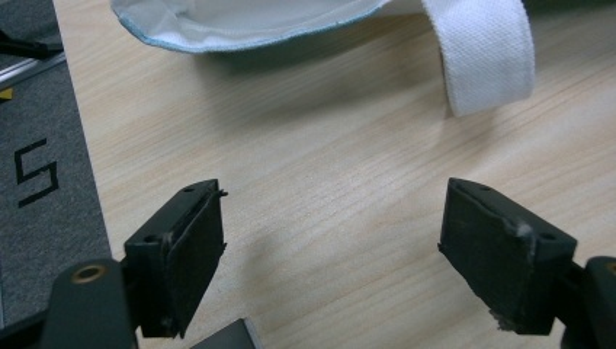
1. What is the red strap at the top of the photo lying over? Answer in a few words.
The strap is white, not red.
2. Camera distance of the bag handle at x=483, y=55? A rough figure will do.
116 mm
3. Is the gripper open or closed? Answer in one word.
Open
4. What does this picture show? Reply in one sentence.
A black two-fingered gripper is held over a light wood-grain table, with part of a white fabric item with blue edging and a white strap at the top and a grey floor or mat on the left.
